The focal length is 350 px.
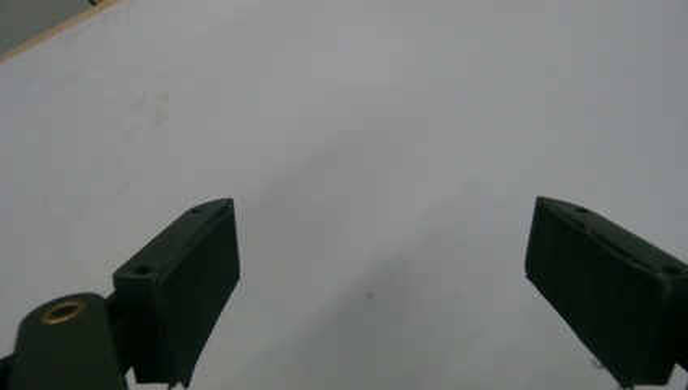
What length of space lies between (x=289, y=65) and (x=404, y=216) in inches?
5.24

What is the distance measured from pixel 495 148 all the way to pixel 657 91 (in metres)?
0.08

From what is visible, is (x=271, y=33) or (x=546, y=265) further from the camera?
(x=271, y=33)

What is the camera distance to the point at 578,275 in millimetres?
79

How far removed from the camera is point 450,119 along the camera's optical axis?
186 millimetres

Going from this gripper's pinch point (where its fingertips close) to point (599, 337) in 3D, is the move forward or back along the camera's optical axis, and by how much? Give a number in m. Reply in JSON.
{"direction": "back", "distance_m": 0.040}

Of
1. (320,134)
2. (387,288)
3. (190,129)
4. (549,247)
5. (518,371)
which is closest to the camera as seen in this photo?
(549,247)

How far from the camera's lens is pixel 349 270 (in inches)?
6.18

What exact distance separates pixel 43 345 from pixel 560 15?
0.27 m

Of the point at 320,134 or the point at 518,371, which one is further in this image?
the point at 320,134

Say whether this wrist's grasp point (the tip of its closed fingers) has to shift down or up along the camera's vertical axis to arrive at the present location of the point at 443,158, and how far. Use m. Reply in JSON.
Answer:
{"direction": "up", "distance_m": 0.026}

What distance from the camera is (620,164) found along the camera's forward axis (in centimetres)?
15.6

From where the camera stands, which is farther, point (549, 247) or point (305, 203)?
point (305, 203)

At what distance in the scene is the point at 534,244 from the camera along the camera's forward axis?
0.09 meters

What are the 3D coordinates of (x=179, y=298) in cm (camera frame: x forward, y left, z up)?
(6.8, 3.2, -2.0)

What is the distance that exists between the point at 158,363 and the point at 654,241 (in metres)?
0.17

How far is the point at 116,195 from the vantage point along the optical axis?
206mm

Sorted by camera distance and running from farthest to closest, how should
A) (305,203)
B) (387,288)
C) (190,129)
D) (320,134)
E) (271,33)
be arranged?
(271,33) > (190,129) > (320,134) > (305,203) > (387,288)

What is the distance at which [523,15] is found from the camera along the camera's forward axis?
0.21m

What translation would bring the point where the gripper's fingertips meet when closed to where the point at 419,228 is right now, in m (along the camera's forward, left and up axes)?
(0.047, -0.024, -0.008)

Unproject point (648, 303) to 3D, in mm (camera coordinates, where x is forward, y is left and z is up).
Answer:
(63, -55, -19)

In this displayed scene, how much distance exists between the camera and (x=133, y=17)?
11.90 inches

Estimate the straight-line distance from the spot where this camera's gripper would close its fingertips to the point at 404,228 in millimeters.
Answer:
52

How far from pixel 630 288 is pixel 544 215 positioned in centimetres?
2.6

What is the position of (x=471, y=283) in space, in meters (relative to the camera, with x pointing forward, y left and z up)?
(0.144, -0.052, -0.036)

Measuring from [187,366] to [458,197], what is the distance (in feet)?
0.43

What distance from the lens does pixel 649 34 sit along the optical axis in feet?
0.61
